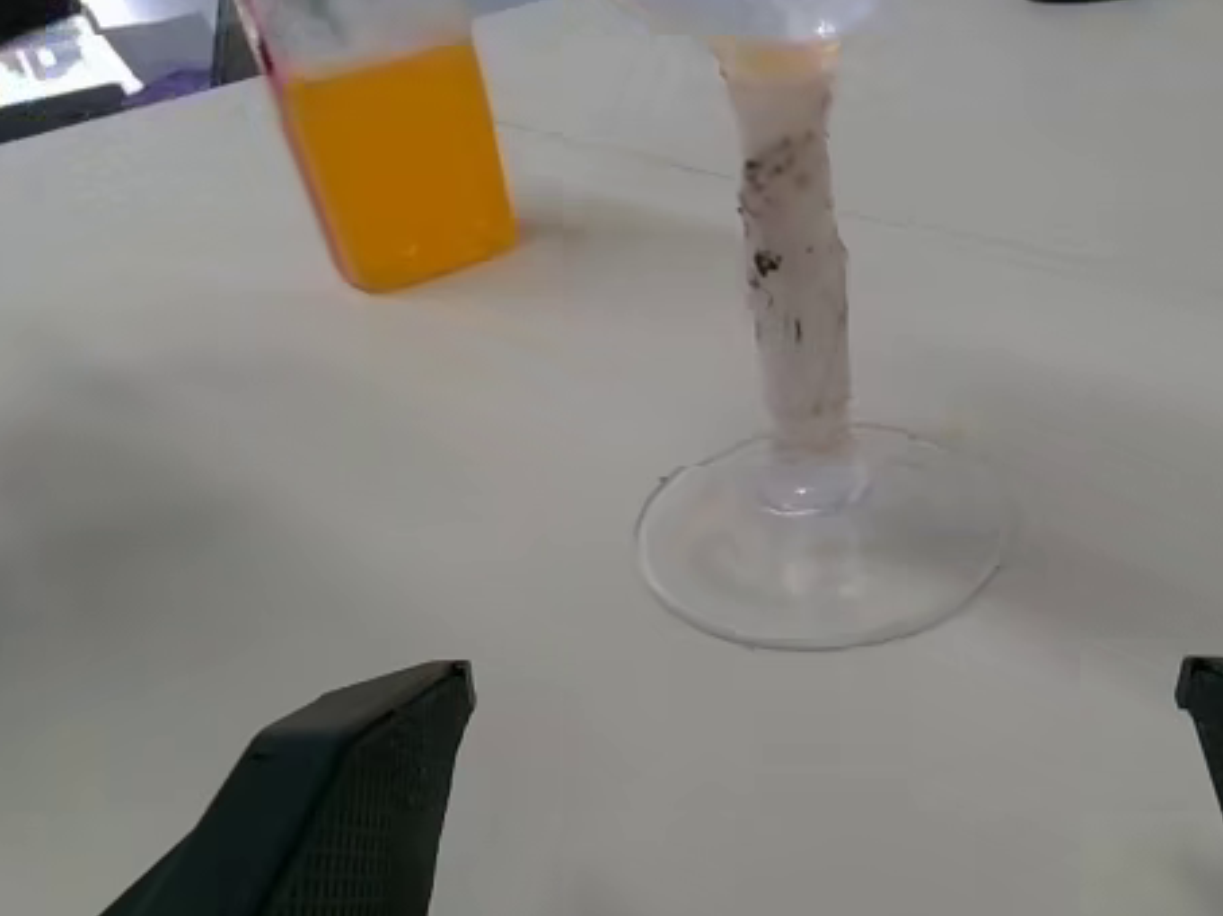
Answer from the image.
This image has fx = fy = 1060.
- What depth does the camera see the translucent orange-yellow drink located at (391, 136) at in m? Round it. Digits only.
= 0.31
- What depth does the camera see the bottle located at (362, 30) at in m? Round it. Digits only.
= 0.30
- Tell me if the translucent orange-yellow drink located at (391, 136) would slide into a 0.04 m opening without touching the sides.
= no
